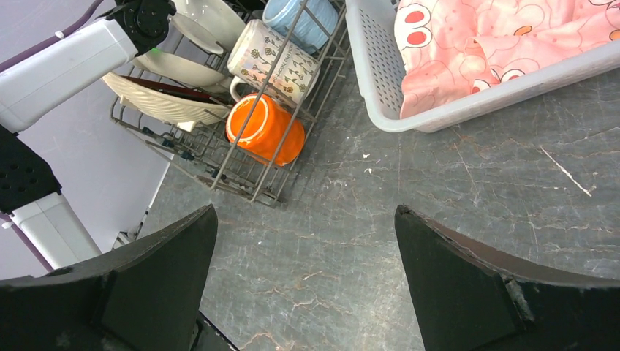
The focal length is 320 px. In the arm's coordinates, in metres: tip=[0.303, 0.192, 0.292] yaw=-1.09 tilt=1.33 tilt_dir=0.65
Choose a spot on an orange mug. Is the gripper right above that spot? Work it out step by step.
Orange mug: at (270, 118)
Where the gripper would land: (439, 268)
Error right in the image ≈ -0.160 m
Error up in the image ≈ 0.192 m
Image right, in the arm's axes = (cos(yaw), sin(yaw)) = (cos(-1.09), sin(-1.09)) = (0.462, -0.887)
Image up, in the arm's axes = (-sin(yaw), cos(yaw)) = (0.887, 0.462)
Move = error right × image right + error up × image up = -0.160 × (0.462, -0.887) + 0.192 × (0.887, 0.462) = (0.096, 0.231) m
Goal = tip + move = (0.303, 0.192) + (0.096, 0.231) = (0.399, 0.423) m
Distance to move = √(0.096² + 0.231²) = 0.250 m
Lined up (within 0.02 m)? 0.250 ≥ 0.02, so no
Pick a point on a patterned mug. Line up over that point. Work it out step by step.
Patterned mug: at (259, 43)
Where the gripper would land: (439, 268)
Error right in the image ≈ -0.158 m
Error up in the image ≈ 0.294 m
Image right, in the arm's axes = (cos(yaw), sin(yaw)) = (cos(-1.09), sin(-1.09)) = (0.462, -0.887)
Image up, in the arm's axes = (-sin(yaw), cos(yaw)) = (0.887, 0.462)
Move = error right × image right + error up × image up = -0.158 × (0.462, -0.887) + 0.294 × (0.887, 0.462) = (0.188, 0.276) m
Goal = tip + move = (0.303, 0.192) + (0.188, 0.276) = (0.491, 0.468) m
Distance to move = √(0.188² + 0.276²) = 0.334 m
Already lined up (within 0.02 m)? 0.334 ≥ 0.02, so no
